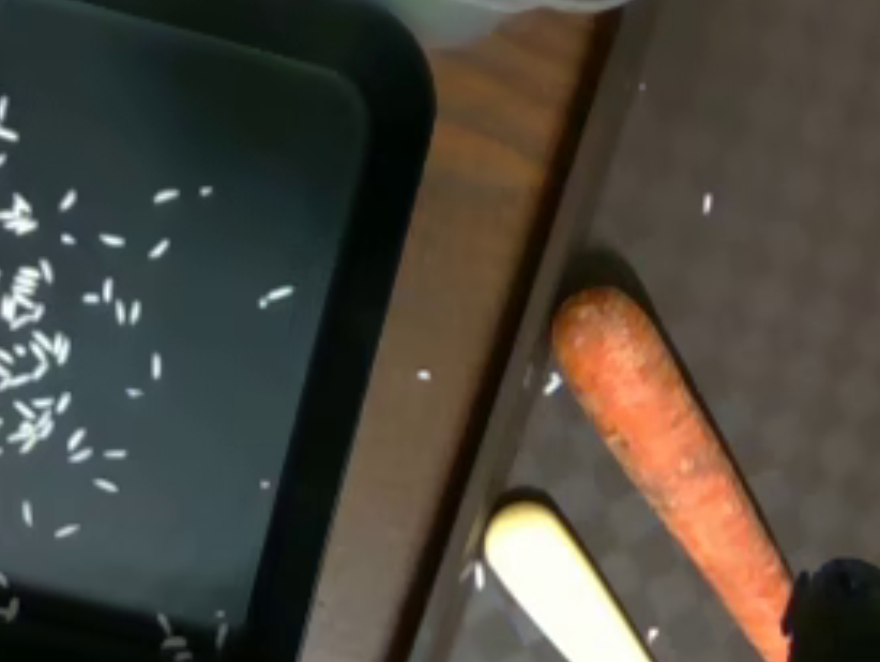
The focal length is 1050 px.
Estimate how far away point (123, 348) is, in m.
0.28
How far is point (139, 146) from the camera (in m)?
0.28
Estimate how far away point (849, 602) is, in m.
0.08
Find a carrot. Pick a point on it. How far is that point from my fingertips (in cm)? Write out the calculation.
Where the fingertips would meet: at (284, 621), depth ≈ 9.5 cm
Carrot: at (618, 361), depth ≈ 27.3 cm
Forward = object depth − fingertip depth = 27.3 − 9.5 = 17.8 cm
Right of the fingertips ≈ 8.5 cm
Down from the fingertips ≈ -0.5 cm
Distance = √(forward² + right² + down²) = √(17.8² + 8.5² + (-0.5)²) = 19.7 cm
